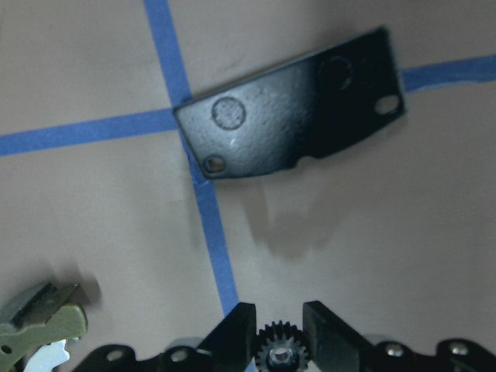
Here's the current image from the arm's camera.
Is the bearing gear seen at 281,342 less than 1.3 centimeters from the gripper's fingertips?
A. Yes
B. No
B
